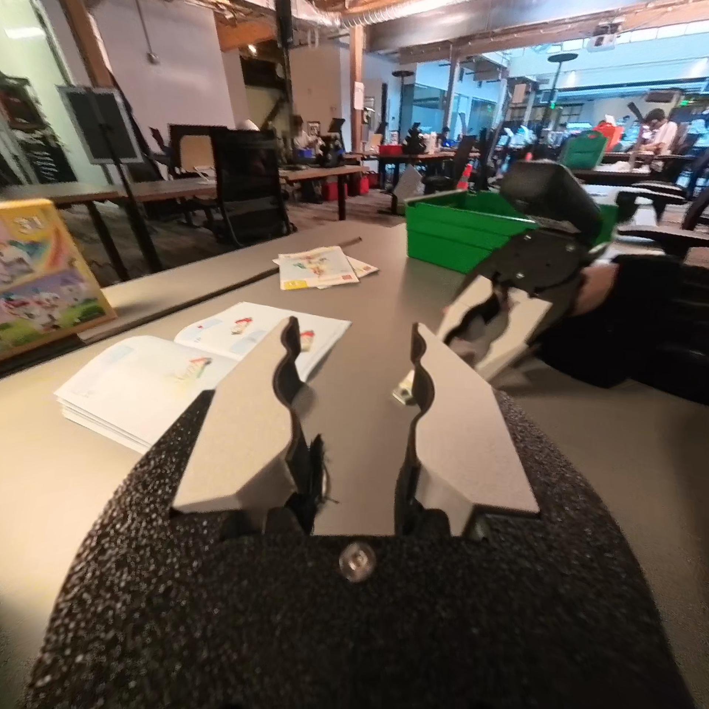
Say whether the assembly at (402, 390) is located less than 500 millimeters from the camera that shot this.

Yes

Say which is nearer to the lens: the spot at pixel (399, 166) or the green bin at (460, 238).

It's the green bin at (460, 238).

Quick one: depth of the spot at pixel (550, 613)? Roughly is fine.

I'd say 44 millimeters.

Compared to the table at (376, 292), how much farther from the lens is the spot at pixel (586, 45)? Roughly is fine.

Around 4112 millimeters deeper.

how far apart the green bin at (460, 238) and the spot at pixel (276, 331)
Roughly is fine.

I'd say 467 millimeters.

